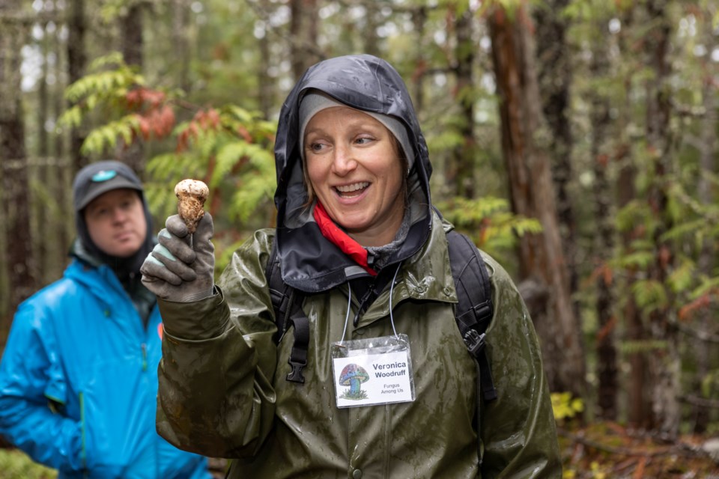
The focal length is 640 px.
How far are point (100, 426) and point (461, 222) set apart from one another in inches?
130

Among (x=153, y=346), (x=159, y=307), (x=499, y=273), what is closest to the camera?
(x=159, y=307)

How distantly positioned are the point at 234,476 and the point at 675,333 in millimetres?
5899

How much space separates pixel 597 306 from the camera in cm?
1262

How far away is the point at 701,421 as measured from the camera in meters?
10.0

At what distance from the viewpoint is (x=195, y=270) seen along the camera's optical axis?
1.89 m

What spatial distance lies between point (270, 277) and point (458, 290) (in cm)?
68

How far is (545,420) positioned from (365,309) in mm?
802

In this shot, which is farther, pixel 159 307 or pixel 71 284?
pixel 71 284

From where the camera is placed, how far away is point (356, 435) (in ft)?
7.08

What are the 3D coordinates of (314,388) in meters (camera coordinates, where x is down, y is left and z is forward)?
(0.51, 0.15, 2.20)

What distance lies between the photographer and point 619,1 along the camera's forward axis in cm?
616

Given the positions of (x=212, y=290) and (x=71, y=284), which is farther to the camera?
(x=71, y=284)

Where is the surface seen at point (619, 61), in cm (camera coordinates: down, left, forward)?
(-259, -379, 933)

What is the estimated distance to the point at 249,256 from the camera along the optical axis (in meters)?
2.38

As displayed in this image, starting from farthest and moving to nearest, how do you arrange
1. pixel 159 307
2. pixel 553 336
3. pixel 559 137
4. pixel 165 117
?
pixel 559 137, pixel 553 336, pixel 165 117, pixel 159 307

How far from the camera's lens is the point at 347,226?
7.88 ft

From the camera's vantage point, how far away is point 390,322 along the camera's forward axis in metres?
2.24

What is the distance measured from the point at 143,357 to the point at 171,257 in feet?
6.22

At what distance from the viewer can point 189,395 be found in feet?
6.50

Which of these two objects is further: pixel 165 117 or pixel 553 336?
pixel 553 336

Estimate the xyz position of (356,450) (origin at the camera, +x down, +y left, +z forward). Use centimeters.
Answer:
(70, 1, 213)

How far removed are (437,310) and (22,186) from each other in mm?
9610
